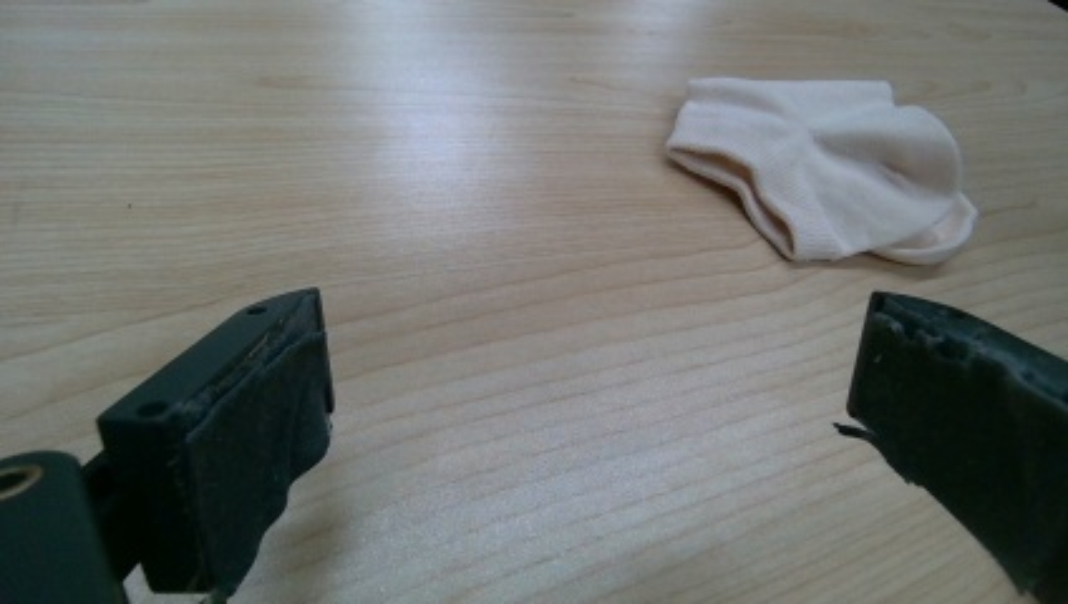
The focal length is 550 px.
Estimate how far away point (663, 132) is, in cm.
21.3
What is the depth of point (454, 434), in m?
0.119
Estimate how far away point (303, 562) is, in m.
0.098
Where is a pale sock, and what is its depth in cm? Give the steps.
Pixel: (835, 162)
Edges: (685, 167), (960, 174)
Size in pixels = √((960 - 685)² + (174 - 167)²) = 275 px
True size ≈ 9.1 cm
Depth = focal length × true size / size in pixels = 550 × 9.1 / 275 = 18.2 cm
